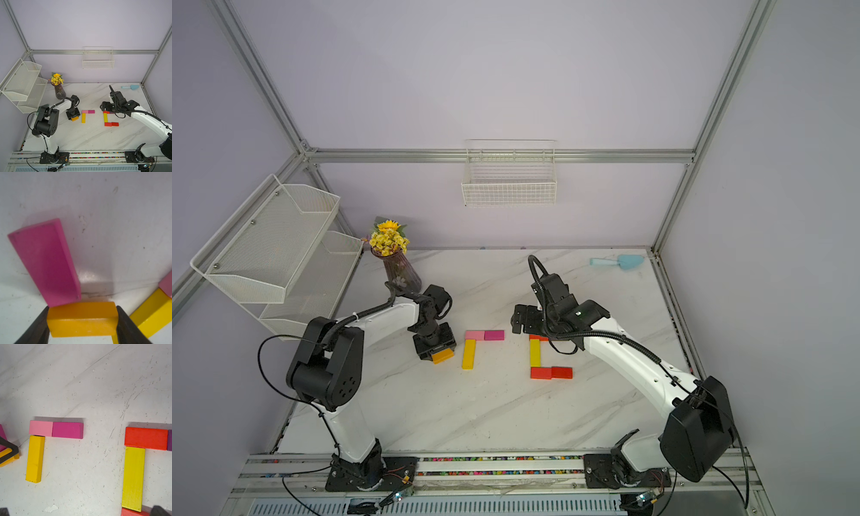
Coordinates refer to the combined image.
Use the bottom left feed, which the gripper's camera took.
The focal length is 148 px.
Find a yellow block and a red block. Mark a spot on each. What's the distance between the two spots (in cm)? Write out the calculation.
Yellow block: pixel (133, 479), depth ≈ 22.9 cm
Red block: pixel (146, 438), depth ≈ 22.6 cm
Gap in the image plane ≈ 6.2 cm
Depth gap = 22.9 - 22.6 = 0.3 cm
Distance = √(gap in the image plane² + depth gap²) = √(6.2² + 0.3²) = 6.2 cm
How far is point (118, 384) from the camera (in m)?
0.264
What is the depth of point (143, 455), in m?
0.225
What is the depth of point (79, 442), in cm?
28.6
